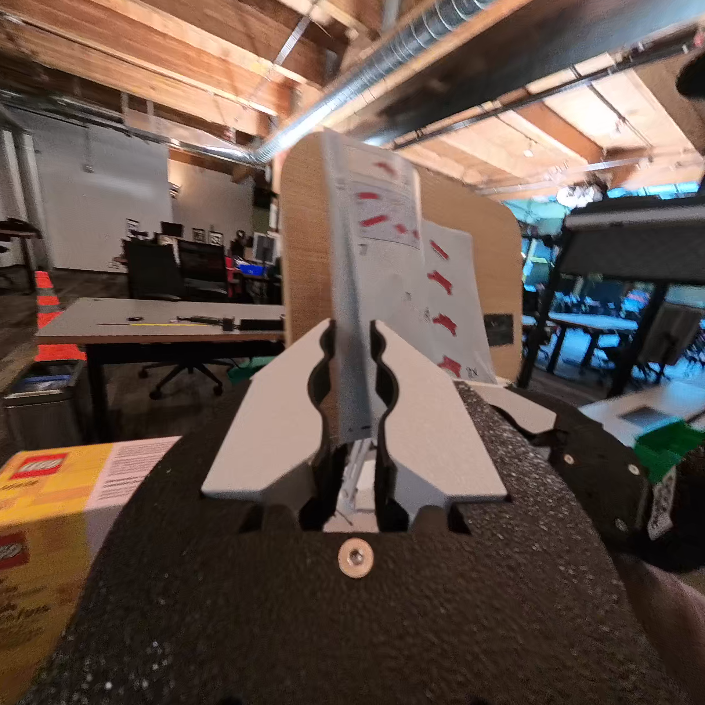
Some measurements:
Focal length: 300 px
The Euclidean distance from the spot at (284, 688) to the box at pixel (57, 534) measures 192 millimeters.
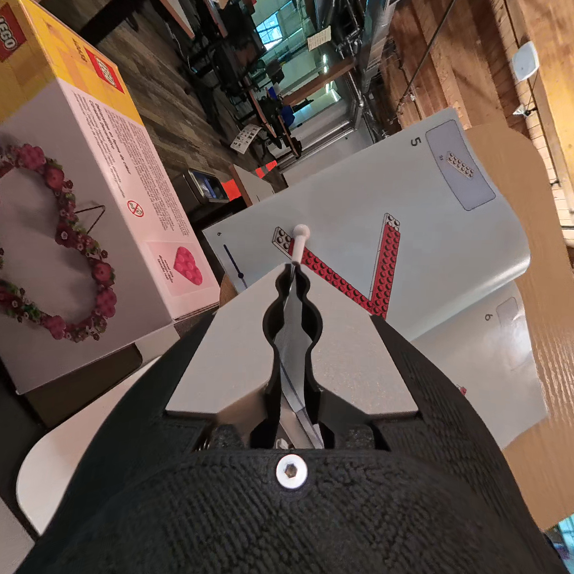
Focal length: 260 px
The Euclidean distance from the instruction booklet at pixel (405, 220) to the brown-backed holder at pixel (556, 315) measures 148 millimeters.
